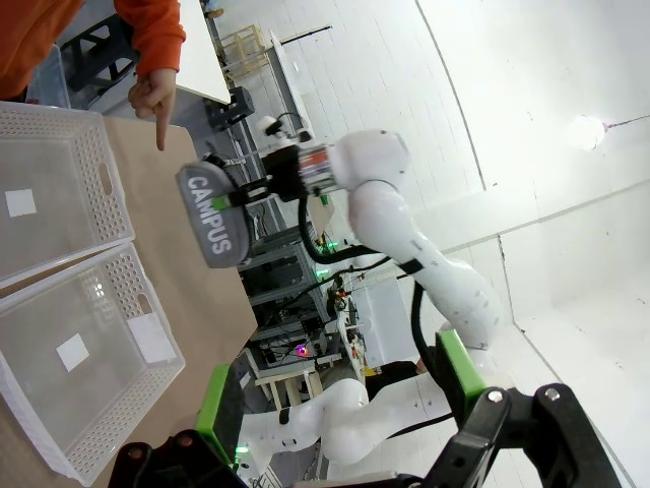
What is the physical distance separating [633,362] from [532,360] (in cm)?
114.4

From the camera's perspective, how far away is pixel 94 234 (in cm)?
50.4

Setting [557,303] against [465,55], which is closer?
[465,55]

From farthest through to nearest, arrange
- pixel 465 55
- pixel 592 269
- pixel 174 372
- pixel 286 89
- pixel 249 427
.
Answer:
pixel 592 269 → pixel 465 55 → pixel 286 89 → pixel 249 427 → pixel 174 372

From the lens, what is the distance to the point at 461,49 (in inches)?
136.85

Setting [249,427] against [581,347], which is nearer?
[249,427]

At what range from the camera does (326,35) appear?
3665 millimetres

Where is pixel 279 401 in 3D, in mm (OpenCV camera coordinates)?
(-380, 1224, 2809)

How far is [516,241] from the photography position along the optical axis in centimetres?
395.2

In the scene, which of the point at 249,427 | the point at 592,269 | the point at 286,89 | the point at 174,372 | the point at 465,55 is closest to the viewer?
the point at 174,372

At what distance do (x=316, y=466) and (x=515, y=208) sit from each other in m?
3.44

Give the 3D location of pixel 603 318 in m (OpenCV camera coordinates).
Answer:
(3.213, 0.798, 3.378)

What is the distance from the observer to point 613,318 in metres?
3.28

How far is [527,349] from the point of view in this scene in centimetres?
360.5

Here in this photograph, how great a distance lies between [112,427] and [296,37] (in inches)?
159.14

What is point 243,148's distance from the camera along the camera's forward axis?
12.871 feet

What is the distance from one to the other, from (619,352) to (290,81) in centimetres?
414.7

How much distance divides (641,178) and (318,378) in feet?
14.98

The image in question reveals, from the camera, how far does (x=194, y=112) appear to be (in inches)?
119.23

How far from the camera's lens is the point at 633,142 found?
3.33 meters

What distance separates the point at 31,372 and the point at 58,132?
351 mm

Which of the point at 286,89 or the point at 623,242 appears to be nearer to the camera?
the point at 286,89

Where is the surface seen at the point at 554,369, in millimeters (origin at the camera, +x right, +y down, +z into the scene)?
(2292, 1206, 3099)
